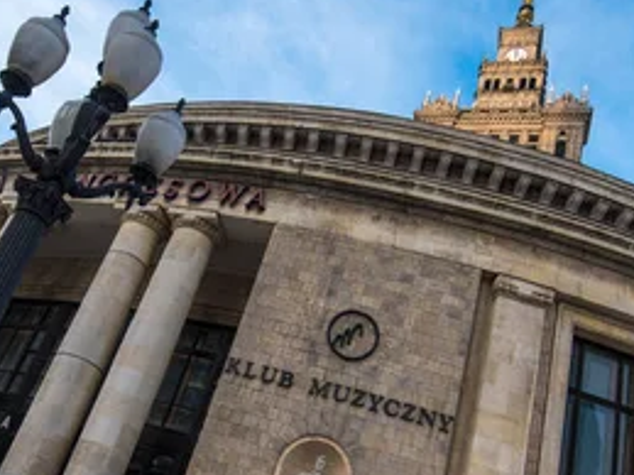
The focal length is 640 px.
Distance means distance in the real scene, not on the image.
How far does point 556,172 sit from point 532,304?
16.2ft

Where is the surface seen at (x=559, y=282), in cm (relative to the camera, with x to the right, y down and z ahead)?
(620, 127, 1738)

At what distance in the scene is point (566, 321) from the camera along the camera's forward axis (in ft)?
55.9

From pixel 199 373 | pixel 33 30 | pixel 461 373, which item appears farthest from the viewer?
pixel 199 373

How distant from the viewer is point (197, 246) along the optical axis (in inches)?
681

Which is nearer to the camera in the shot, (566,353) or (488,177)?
(566,353)

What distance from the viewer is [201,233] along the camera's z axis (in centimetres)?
1757

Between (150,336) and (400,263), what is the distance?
21.9 ft

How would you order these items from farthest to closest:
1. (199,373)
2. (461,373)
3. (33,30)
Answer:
(199,373) > (461,373) > (33,30)

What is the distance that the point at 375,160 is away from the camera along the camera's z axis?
20.2 meters

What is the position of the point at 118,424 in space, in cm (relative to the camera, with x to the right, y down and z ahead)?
(-469, 440, 1415)

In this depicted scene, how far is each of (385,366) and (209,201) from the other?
22.5 feet

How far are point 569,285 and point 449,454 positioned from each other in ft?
19.5

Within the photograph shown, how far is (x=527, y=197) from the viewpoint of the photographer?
64.7 feet

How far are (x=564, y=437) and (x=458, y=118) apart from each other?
37.9 m

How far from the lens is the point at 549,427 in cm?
1544

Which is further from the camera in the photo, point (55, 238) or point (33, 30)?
point (55, 238)

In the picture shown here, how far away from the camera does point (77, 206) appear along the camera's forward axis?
19385 mm

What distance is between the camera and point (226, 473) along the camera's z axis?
13625mm

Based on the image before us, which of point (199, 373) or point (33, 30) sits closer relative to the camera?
point (33, 30)

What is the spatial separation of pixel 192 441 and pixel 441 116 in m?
39.8

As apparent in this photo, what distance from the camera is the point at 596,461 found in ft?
52.7

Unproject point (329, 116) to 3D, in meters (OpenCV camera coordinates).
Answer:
(0.26, -3.68, 20.78)
